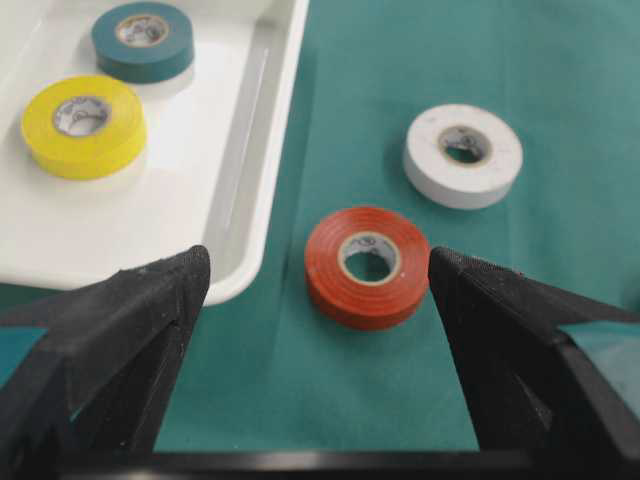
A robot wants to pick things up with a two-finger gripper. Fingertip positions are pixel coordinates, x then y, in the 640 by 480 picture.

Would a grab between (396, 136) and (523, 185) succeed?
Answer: Yes

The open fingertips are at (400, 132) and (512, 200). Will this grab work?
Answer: Yes

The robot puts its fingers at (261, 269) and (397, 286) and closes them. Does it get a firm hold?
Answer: No

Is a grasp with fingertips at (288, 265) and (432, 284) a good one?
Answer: Yes

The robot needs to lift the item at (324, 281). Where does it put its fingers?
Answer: [[287, 268], [435, 270]]

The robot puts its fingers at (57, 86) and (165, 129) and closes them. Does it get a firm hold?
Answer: Yes

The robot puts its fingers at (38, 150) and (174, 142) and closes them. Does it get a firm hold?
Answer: No

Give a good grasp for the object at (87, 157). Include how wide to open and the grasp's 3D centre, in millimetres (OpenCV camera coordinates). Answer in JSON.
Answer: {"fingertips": [[17, 151], [155, 116]], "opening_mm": 90, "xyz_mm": [-145, -66, 415]}

